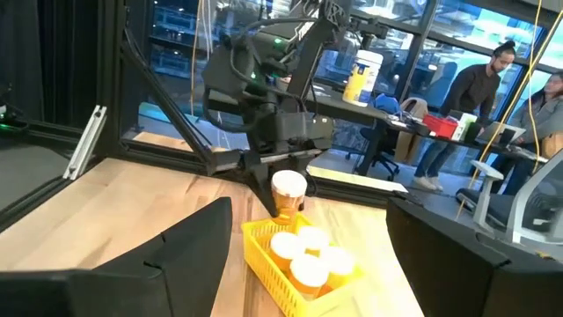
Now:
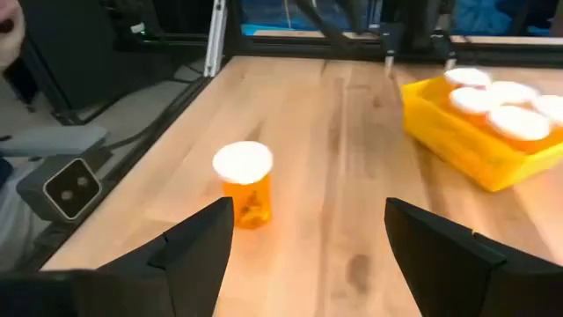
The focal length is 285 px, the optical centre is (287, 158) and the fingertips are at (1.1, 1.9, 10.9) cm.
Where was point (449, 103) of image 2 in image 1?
[270, 246]
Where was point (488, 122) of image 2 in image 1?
[291, 268]
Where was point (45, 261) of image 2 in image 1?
out of view
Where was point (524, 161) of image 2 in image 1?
[308, 305]
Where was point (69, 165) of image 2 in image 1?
out of view
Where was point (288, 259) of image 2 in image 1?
out of view
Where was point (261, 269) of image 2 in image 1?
out of view
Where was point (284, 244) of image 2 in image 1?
out of view
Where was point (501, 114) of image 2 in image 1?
[300, 261]
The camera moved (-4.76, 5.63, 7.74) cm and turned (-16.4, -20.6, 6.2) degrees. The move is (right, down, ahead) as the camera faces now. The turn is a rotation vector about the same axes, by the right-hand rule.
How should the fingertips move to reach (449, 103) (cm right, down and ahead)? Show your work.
In image 1: (270, 246)
Lens distortion: small
Without the rotation = (270, 246) rotated by (16.4, 20.6, -6.2) degrees = (379, 159)
Shift in x = 379 - 449 = -70 px
Pixels from centre = 379 - 287 = 92 px
Depth = (focal length * move right - pixels from centre * move ahead) / shift = (285 * (-4.76) - 92 * 7.74) / (-70) = (-1356.6 - 712.08) / (-70) = -2068.68 / (-70) = 29.6 cm
Right of the camera = (x - centre x) * depth / focal length = (449 - 287) * 29.6 / 285 = 16.8 cm
Down from the camera = (y - centre y) * depth / focal length = (103 - 158) * 29.6 / 285 = -5.7 cm
From the fingertips = (right, down, depth) - fingertips = (16.8, -5.7, 29.6) - (1.1, 1.9, 10.9) = (15.7, -7.6, 18.7) cm
Between the fingers? no
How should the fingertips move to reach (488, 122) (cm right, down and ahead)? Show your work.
In image 1: (291, 268)
Lens distortion: small
Without the rotation = (291, 268) rotated by (16.4, 20.6, -6.2) degrees = (403, 179)
Shift in x = 403 - 488 = -85 px
Pixels from centre = 403 - 287 = 116 px
Depth = (focal length * move right - pixels from centre * move ahead) / shift = (285 * (-4.76) - 116 * 7.74) / (-85) = (-1356.6 - 897.84) / (-85) = -2254.44 / (-85) = 26.5 cm
Right of the camera ~ 18.9 cm
Down from the camera ~ -3.4 cm
From the fingertips = (right, down, depth) - fingertips = (18.9, -3.4, 26.5) - (1.1, 1.9, 10.9) = (17.8, -5.3, 15.6) cm
Between the fingers? no
